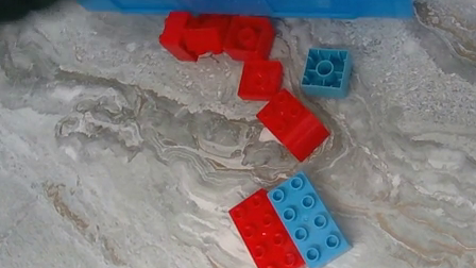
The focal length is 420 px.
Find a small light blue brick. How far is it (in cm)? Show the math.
Position in the image: (320, 240)
Endpoints: (282, 183), (331, 260)
Apparent span = sqrt((331 - 282)**2 + (260 - 183)**2) = 91 px
Physical span ~ 6.4 cm
Depth = focal length * physical span / apparent span = 420 * 6.4 / 91 = 29.5 cm
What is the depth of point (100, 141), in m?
0.382
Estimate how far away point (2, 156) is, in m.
0.413
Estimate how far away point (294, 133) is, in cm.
30.9
